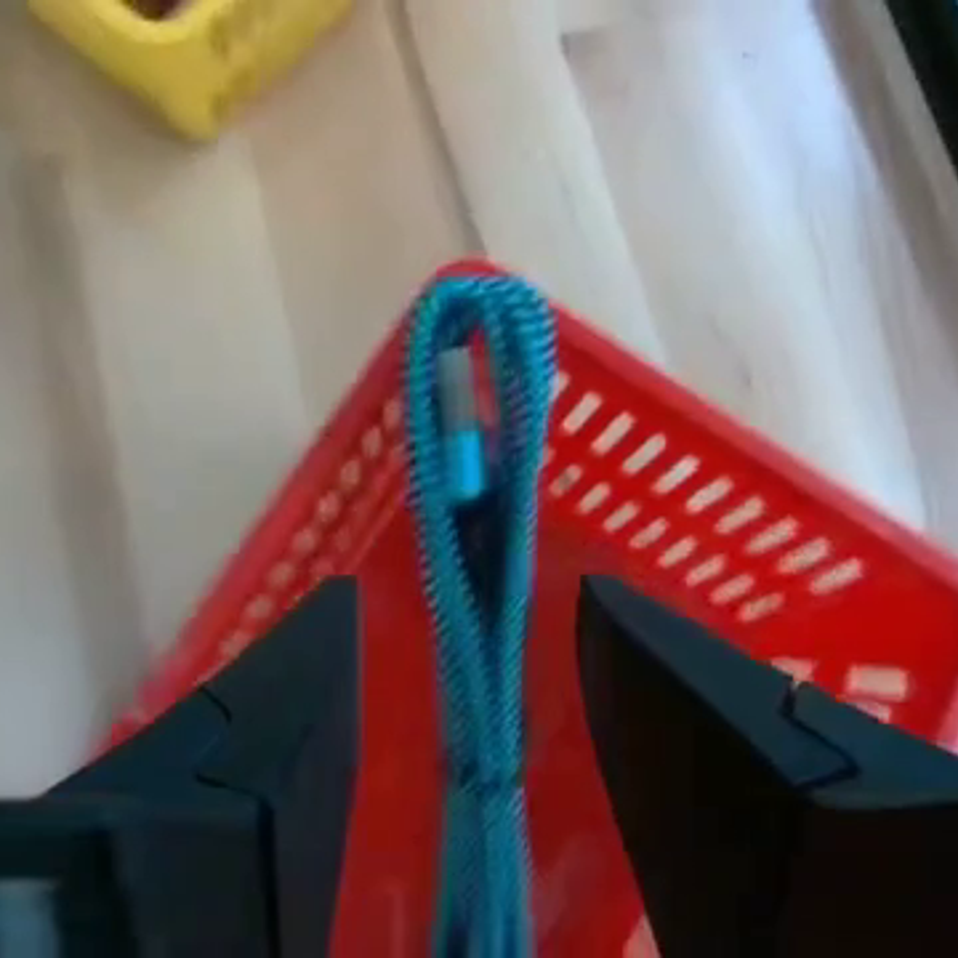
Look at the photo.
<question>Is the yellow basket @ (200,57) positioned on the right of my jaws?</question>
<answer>nope</answer>
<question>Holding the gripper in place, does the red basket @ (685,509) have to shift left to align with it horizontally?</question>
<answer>yep</answer>
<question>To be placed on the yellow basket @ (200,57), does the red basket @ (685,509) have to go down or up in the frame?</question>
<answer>up</answer>
